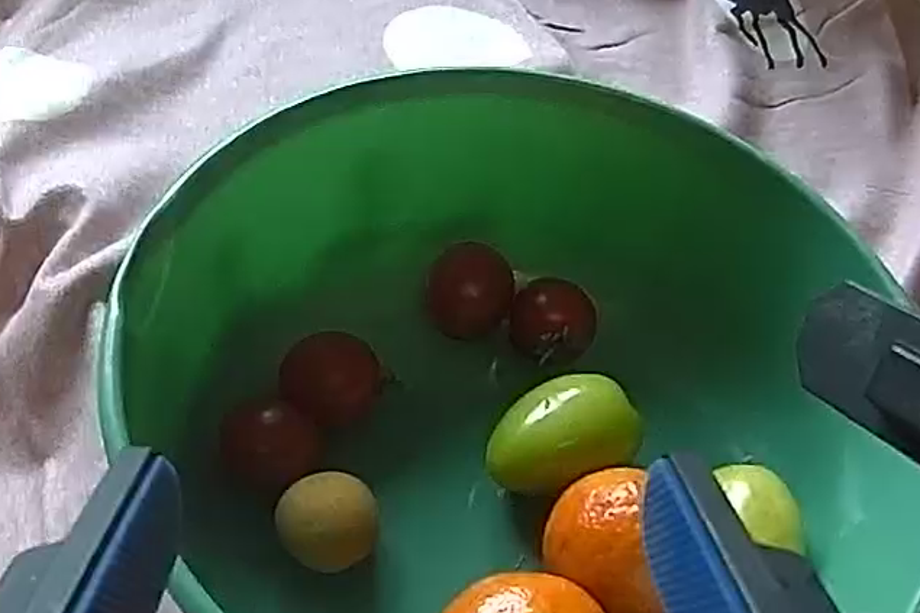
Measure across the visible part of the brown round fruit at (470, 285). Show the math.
True size ≈ 3.1 cm
Endpoints: (470, 242), (470, 339)
Size in the image = 339 - 242 = 97 px
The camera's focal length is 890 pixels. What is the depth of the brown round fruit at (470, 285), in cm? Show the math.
Depth = focal length * true size / size in the image = 890 * 3.1 / 97 = 28.4 cm
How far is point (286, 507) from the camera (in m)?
0.217
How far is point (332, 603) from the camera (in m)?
0.215
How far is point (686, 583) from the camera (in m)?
0.096
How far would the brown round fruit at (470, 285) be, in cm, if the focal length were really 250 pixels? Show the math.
Depth = focal length * true size / size in the image = 250 * 3.1 / 97 = 8.0 cm
